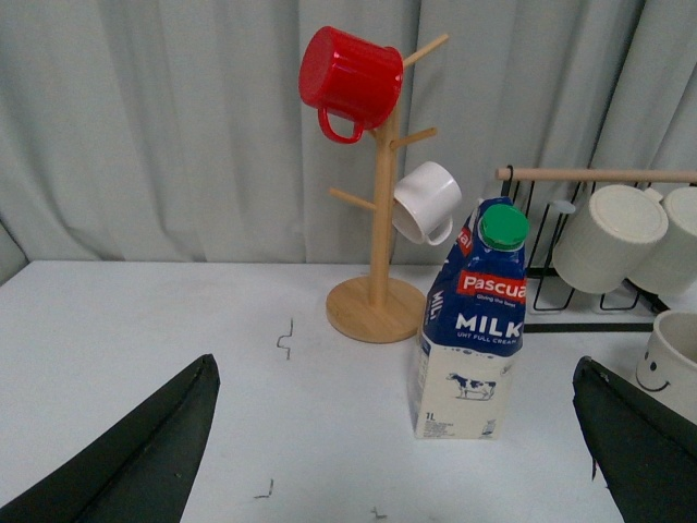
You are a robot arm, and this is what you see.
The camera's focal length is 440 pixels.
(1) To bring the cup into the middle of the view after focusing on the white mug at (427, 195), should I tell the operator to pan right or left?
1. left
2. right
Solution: 2
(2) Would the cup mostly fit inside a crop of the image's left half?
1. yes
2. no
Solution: 2
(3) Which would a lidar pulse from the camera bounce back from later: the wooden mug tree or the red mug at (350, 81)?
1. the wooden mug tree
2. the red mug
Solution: 1
